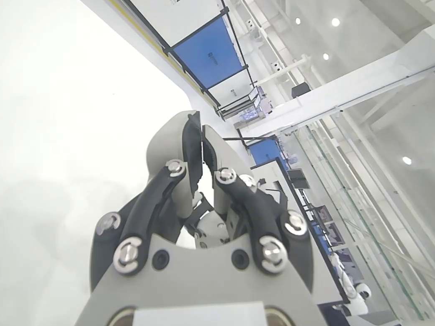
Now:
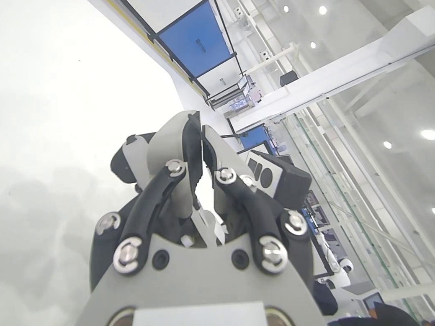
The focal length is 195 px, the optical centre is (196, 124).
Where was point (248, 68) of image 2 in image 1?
[259, 79]
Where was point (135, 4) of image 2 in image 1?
[152, 20]
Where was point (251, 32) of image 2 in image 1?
[262, 44]
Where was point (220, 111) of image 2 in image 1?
[230, 122]
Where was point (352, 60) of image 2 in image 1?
[367, 74]
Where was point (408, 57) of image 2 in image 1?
[427, 71]
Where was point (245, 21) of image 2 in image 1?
[256, 33]
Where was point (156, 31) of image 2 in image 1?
[171, 45]
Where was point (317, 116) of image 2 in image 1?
[330, 129]
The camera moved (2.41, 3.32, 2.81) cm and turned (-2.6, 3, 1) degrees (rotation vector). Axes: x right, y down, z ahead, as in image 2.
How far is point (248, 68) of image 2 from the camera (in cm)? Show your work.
In image 1: (259, 79)
Lens distortion: small
Corrected for the turn = (259, 79) rotated by (2.6, -3, -1) degrees = (248, 69)
Parallax in y = 69 - 68 = 1 px, too small to triangulate
Depth by eye ≈ 456.4 cm
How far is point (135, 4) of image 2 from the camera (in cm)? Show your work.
In image 1: (152, 20)
Lens distortion: small
Corrected for the turn = (152, 20) rotated by (2.6, -3, -1) degrees = (138, 8)
Parallax in y = 8 - 4 = 4 px, too small to triangulate
Depth by eye ≈ 205.3 cm
